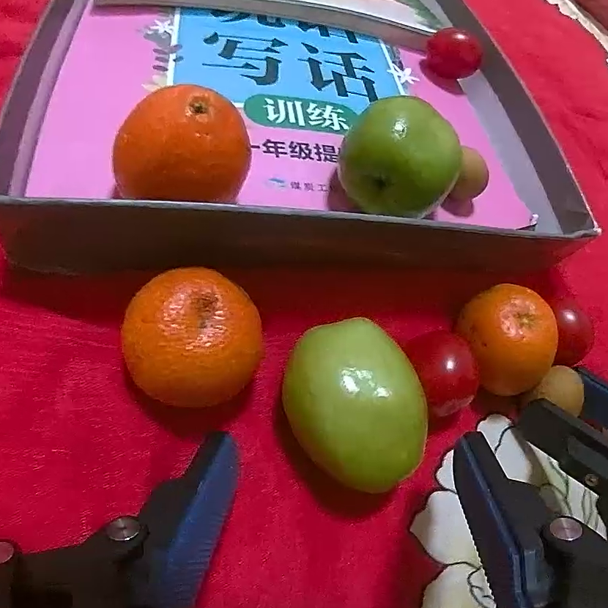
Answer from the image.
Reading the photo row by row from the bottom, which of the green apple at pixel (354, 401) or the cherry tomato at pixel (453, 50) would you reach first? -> the green apple
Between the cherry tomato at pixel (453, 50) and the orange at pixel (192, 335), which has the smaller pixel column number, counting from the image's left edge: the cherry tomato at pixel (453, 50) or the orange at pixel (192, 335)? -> the orange
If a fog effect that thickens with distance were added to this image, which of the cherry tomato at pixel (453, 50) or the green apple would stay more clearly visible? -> the green apple
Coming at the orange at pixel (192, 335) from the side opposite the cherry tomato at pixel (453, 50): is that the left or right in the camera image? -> left
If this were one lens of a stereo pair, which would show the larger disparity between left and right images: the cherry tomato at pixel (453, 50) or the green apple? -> the green apple
